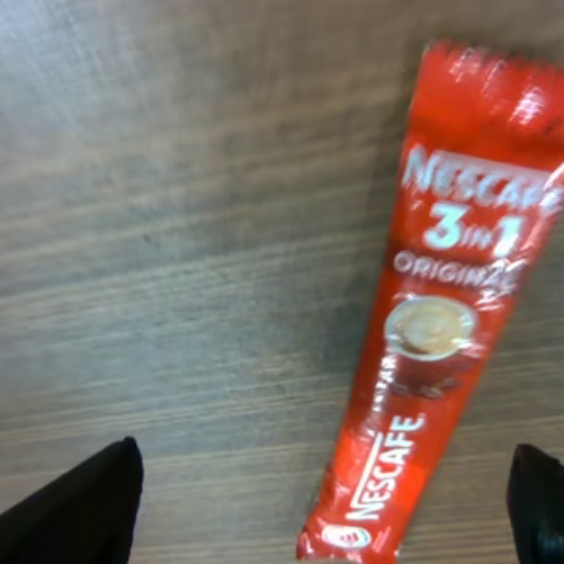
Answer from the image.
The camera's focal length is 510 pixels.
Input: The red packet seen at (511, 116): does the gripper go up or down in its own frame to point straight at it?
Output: up
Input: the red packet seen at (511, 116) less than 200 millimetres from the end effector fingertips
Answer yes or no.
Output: yes
